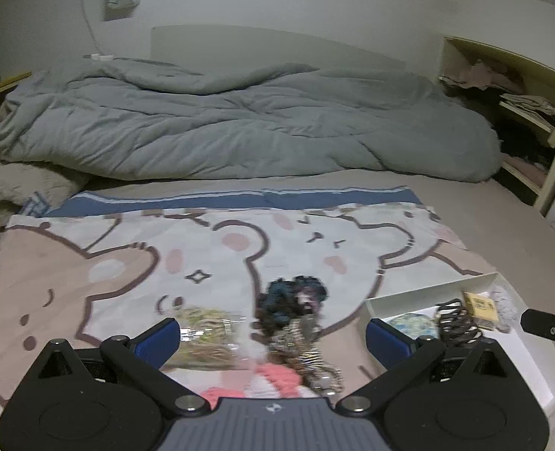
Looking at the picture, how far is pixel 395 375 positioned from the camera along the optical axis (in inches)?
2.67

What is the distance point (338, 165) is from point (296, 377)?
2.082ft

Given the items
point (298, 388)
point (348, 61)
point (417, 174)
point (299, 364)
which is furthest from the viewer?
point (348, 61)

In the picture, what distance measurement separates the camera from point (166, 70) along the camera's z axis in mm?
861

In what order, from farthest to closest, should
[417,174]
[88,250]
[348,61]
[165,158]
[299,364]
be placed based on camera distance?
[348,61] > [417,174] > [165,158] > [88,250] > [299,364]

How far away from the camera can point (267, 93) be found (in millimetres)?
892

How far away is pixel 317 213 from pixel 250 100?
514 mm

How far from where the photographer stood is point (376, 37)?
1.06m

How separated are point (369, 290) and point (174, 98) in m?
0.75

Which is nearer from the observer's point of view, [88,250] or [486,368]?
[486,368]

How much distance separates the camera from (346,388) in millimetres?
282

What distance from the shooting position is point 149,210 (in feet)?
1.58

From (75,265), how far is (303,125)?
649 mm

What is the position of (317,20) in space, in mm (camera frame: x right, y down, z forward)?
(173, -897, 977)

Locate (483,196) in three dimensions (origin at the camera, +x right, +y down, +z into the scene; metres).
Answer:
(0.756, -0.129, 0.832)

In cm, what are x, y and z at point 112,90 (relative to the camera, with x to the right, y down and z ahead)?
(-47.4, -41.2, 65.6)

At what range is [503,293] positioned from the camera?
0.37 m

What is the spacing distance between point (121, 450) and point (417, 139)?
1042 millimetres

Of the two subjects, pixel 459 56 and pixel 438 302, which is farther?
pixel 459 56

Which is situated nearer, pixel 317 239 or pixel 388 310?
pixel 388 310

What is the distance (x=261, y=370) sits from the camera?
25.5 cm

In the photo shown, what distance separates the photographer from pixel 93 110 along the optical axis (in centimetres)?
56.2

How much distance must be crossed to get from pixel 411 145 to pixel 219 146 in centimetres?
60.7
